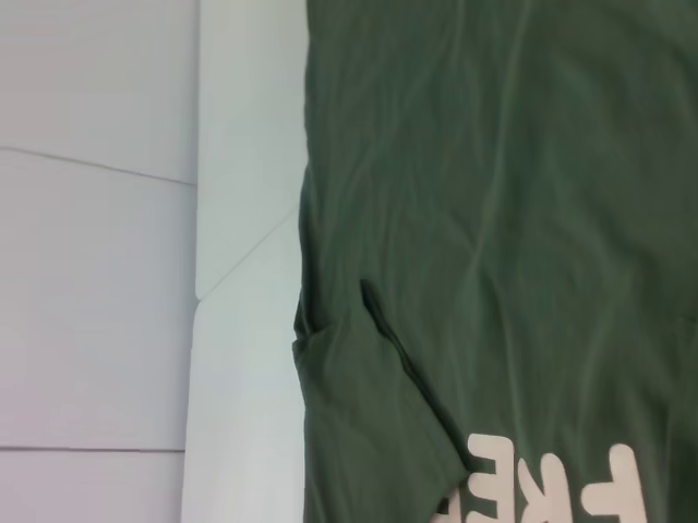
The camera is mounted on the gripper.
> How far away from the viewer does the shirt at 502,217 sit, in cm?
Approximately 35.7 centimetres
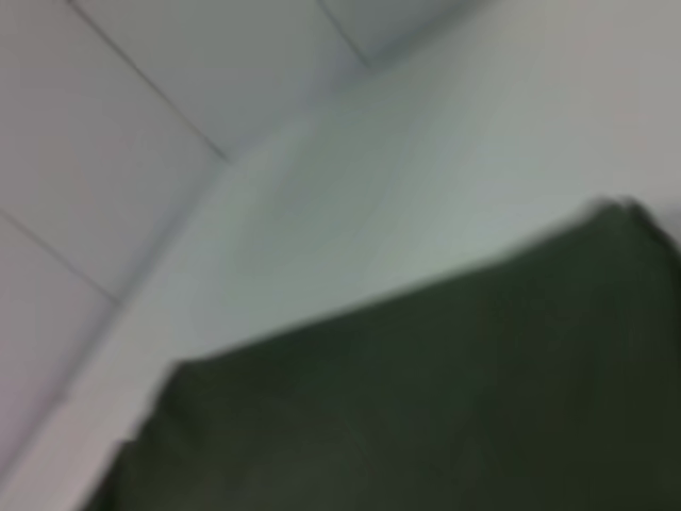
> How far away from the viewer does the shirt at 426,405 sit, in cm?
Approximately 41.9 centimetres
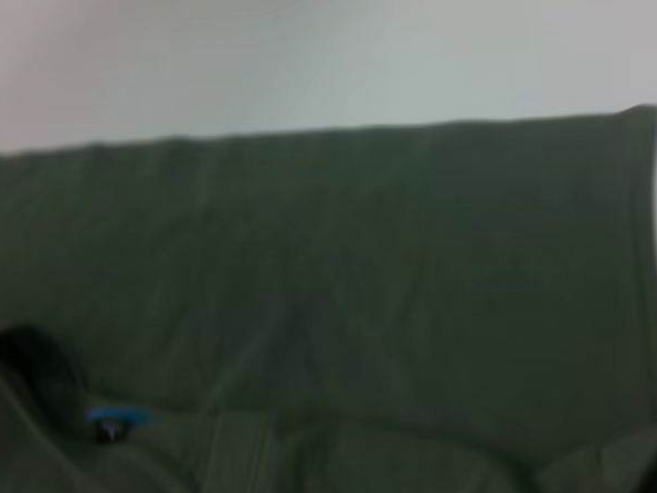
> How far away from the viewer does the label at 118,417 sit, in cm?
Approximately 33.9 centimetres
